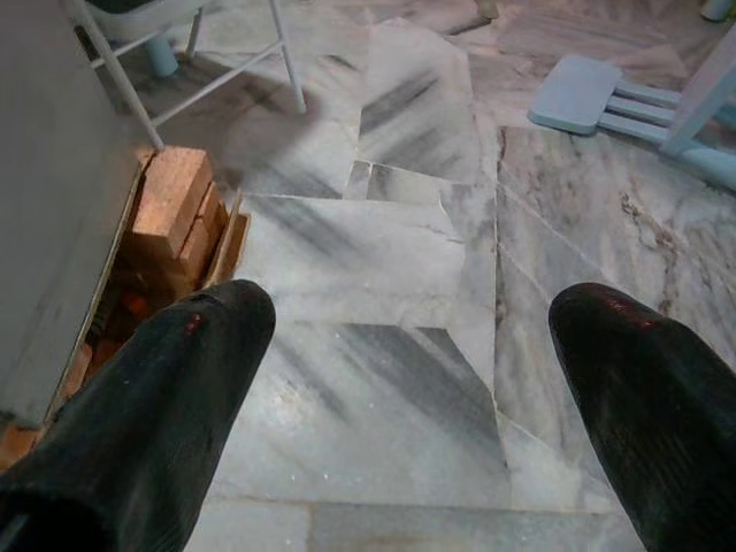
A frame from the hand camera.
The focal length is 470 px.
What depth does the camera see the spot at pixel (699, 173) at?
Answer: 1.173 m
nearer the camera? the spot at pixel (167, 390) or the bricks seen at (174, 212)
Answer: The spot at pixel (167, 390)
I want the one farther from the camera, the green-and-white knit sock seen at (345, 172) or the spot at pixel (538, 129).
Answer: Green-and-white knit sock not visible
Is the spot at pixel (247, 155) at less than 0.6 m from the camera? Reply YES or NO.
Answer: NO
